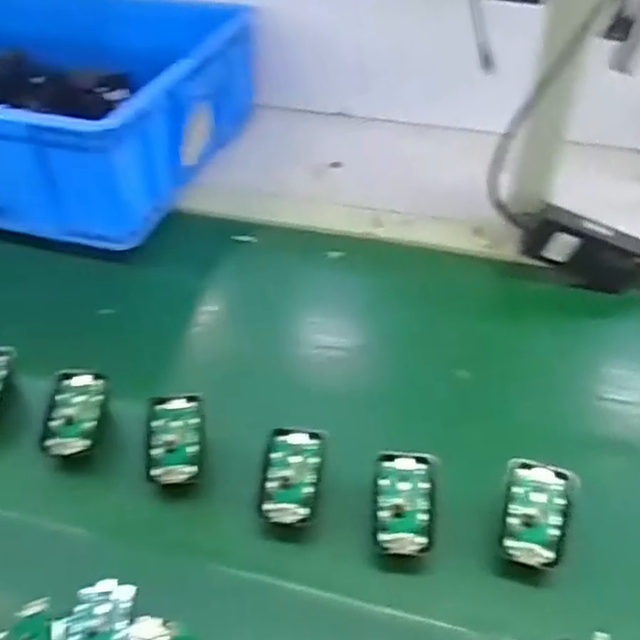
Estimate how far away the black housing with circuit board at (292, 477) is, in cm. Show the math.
Edge pixels: (296, 429), (282, 526)
Actual size ≈ 7.0 cm
Size in the image = sqrt((296 - 282)^2 + (526 - 429)^2) = 98 px
Focal length ≈ 670 px
Depth = focal length * actual size / size in the image = 670 * 7.0 / 98 = 47.9 cm
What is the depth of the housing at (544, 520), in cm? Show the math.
Edge pixels: (545, 463), (521, 565)
Actual size ≈ 7.1 cm
Size in the image = sqrt((545 - 521)^2 + (565 - 463)^2) = 105 px
Depth = focal length * actual size / size in the image = 670 * 7.1 / 105 = 45.3 cm
